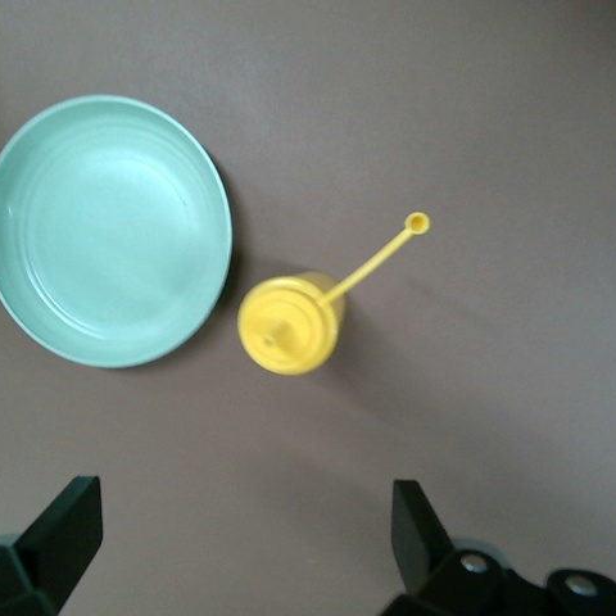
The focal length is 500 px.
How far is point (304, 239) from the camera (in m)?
0.372
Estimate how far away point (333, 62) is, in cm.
35.7
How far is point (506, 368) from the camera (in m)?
0.359
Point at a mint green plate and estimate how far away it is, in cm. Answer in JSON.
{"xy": [108, 227], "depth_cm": 38.8}
